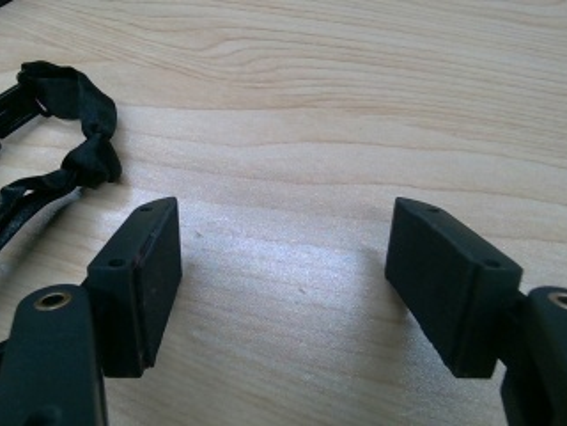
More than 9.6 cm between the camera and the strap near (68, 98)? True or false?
True.
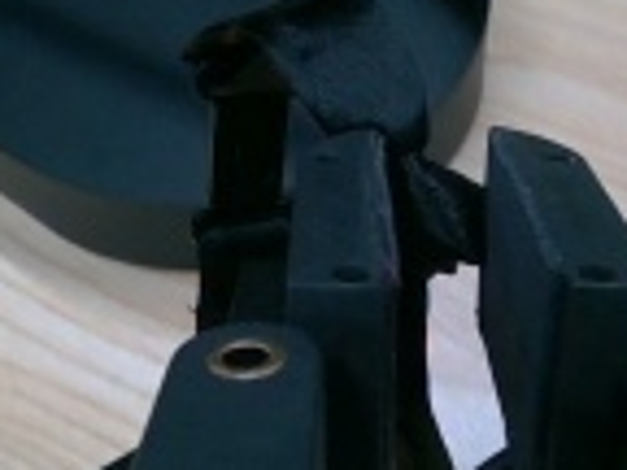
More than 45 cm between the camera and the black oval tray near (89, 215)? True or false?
False.
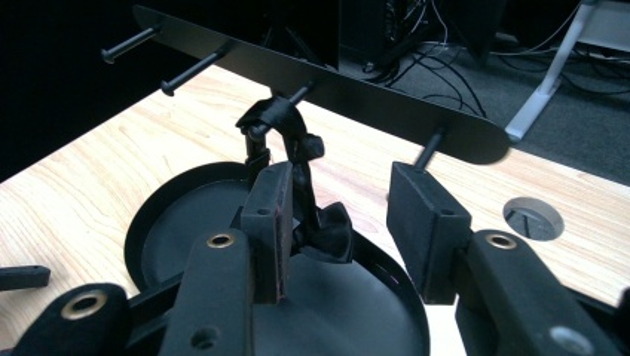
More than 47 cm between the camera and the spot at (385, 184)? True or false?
False.
